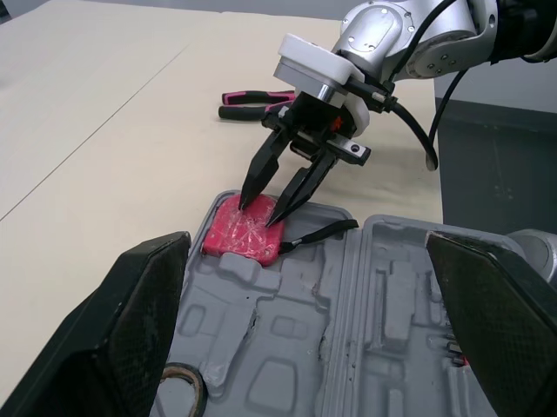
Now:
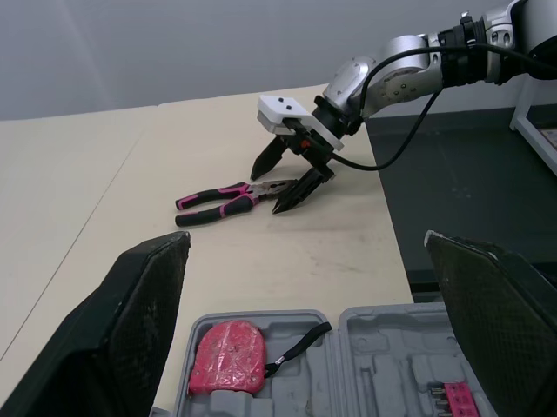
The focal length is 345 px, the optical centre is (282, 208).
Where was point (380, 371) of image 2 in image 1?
[396, 273]
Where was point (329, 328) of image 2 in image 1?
[354, 225]
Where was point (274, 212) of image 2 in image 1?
hidden
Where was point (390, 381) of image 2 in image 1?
[404, 284]
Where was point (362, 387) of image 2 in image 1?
[374, 282]
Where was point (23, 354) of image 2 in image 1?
[54, 190]
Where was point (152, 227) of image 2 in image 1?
[195, 113]
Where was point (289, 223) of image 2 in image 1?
hidden
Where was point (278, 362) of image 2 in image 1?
[294, 243]
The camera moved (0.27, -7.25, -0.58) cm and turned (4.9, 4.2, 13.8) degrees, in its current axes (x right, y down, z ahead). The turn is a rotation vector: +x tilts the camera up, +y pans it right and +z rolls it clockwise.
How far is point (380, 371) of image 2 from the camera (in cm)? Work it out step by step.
In image 1: (396, 273)
Lens distortion: small
With the camera's turn undone = (396, 273) rotated by (-4.9, -4.2, -13.8) degrees = (386, 276)
Disparity in y = 276 − 371 = -95 px
Pixels from centre = 276 − 208 = 68 px
Depth = (focal length × move down − pixels from centre × move ahead) ÷ disparity = (345 × (-7.25) − 68 × (-0.58)) ÷ (-95) = (-2501.25 − (-39.44)) ÷ (-95) = -2461.81 ÷ (-95) = 25.9 cm
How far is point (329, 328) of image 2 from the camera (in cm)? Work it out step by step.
In image 1: (354, 225)
Lens distortion: small
With the camera's turn undone = (354, 225) rotated by (-4.9, -4.2, -13.8) degrees = (334, 239)
Disparity in y = 239 − 328 = -89 px
Pixels from centre = 239 − 208 = 31 px
Depth = (focal length × move down − pixels from centre × move ahead) ÷ disparity = (345 × (-7.25) − 31 × (-0.58)) ÷ (-89) = (-2501.25 − (-17.98)) ÷ (-89) = -2483.27 ÷ (-89) = 27.9 cm
